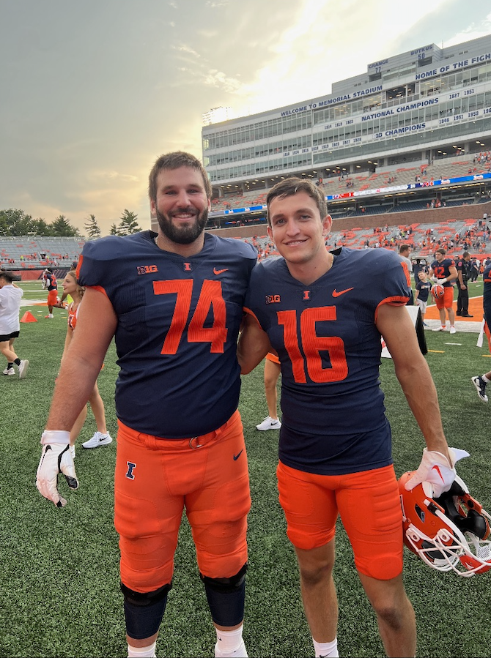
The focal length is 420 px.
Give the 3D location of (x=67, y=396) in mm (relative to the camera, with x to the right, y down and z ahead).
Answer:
(-780, 296, 1857)

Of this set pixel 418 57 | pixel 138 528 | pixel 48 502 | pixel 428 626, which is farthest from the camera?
pixel 418 57

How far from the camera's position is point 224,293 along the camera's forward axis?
6.46ft

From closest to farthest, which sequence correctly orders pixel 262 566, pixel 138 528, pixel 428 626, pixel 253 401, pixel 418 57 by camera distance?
pixel 138 528 < pixel 428 626 < pixel 262 566 < pixel 253 401 < pixel 418 57

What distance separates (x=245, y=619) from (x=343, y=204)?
60380 millimetres

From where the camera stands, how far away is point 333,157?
5997cm

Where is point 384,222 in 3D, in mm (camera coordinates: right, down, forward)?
(15480, -11927, 47156)

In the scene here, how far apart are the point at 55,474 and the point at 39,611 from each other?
44.6 inches

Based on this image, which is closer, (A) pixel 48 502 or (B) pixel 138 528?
(B) pixel 138 528

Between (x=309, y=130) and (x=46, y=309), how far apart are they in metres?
55.2

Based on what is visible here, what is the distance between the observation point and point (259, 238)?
53.7 metres

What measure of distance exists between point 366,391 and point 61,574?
87.6 inches

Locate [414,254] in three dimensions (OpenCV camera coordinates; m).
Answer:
(15.12, -6.69, 37.88)

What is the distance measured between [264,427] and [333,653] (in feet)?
9.77

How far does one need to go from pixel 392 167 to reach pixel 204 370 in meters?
62.5

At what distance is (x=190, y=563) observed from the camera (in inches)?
108

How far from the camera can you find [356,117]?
5856 cm

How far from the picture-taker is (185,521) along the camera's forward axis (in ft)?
10.8

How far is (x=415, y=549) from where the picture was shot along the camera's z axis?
1.73 m

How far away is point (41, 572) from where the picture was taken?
265 cm

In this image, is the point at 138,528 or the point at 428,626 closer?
the point at 138,528

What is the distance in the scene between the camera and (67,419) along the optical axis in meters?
1.86

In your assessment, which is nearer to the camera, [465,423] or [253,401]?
[465,423]
